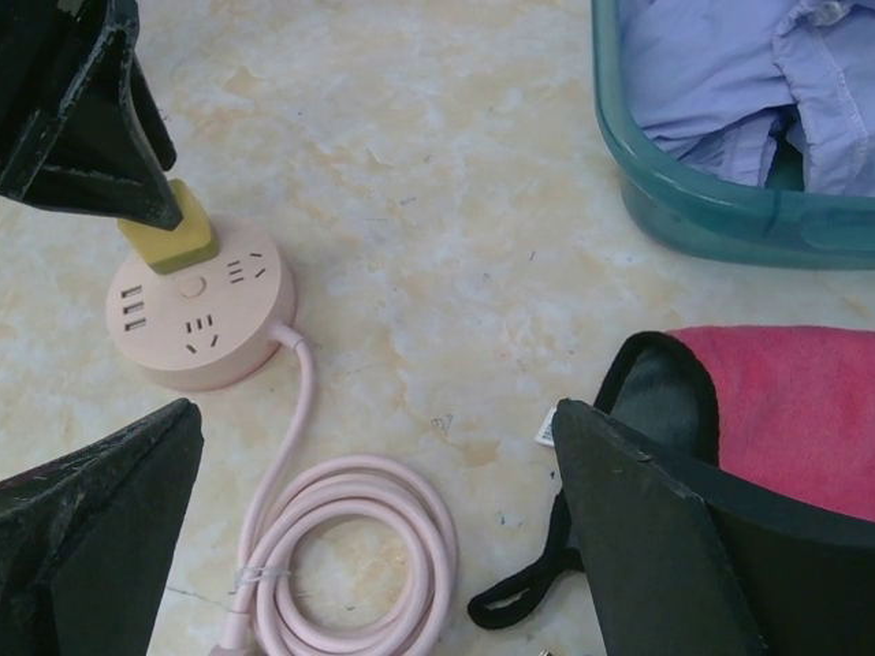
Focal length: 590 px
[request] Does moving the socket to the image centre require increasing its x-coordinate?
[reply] Yes
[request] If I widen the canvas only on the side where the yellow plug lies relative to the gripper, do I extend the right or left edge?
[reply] Left
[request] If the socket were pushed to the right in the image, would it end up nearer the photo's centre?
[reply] Yes
